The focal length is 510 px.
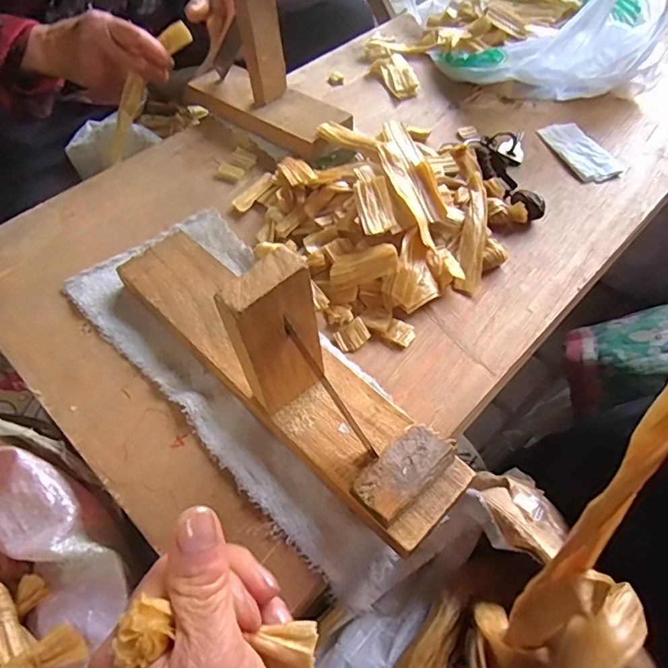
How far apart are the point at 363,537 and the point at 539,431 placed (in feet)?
1.397

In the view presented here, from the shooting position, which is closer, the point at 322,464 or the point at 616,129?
the point at 322,464

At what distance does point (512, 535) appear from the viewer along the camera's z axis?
0.352 metres

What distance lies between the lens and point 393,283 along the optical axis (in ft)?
1.171

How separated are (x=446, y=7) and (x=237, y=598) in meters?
0.662

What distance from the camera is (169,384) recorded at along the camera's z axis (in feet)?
1.100

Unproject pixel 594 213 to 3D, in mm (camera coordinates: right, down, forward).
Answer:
(222, -103, 436)

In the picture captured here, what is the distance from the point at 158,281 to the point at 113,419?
0.101 m

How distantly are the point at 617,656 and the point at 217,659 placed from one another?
0.694ft

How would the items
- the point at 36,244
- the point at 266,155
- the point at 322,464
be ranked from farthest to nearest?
the point at 266,155, the point at 36,244, the point at 322,464

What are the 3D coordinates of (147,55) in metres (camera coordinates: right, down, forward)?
(-0.186, -0.277, 0.509)

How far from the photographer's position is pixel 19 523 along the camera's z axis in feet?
1.006

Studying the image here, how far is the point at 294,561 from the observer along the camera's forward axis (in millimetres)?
277

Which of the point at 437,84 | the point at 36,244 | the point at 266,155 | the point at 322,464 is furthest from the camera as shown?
the point at 437,84

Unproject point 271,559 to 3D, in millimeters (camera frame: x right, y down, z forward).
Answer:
(-34, 122, 277)

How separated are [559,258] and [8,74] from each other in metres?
0.596

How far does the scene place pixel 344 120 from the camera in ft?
1.545

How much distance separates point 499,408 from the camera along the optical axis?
0.845m

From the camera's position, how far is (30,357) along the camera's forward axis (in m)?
0.357

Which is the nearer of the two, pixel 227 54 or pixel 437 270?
pixel 437 270

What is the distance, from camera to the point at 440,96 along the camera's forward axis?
21.65 inches

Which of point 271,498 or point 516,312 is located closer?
point 271,498

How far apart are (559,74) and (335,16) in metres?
0.382
